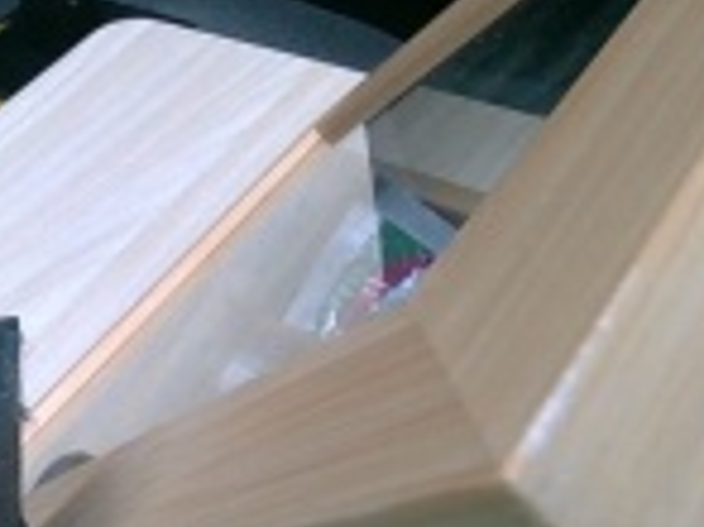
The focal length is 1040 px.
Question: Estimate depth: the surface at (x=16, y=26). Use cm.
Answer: 175.7

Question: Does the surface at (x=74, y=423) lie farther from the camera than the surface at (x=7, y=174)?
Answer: No.

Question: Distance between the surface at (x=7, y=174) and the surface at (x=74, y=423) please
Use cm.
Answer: 23.9

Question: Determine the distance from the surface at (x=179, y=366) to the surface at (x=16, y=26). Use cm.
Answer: 161.7

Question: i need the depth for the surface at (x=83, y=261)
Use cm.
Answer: 43.1

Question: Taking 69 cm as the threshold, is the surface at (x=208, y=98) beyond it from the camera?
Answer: No.

